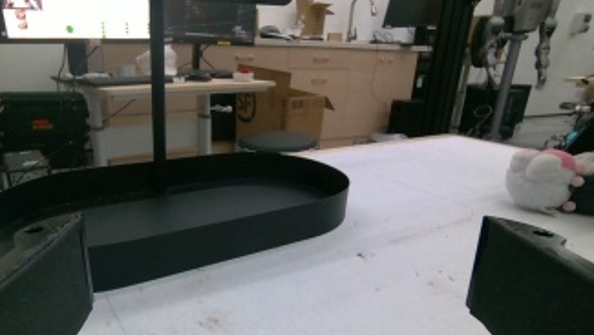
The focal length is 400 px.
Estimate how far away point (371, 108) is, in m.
3.411
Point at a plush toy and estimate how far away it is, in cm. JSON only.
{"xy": [554, 180], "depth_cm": 35.1}
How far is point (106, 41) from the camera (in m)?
1.615
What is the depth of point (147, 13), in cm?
166.1
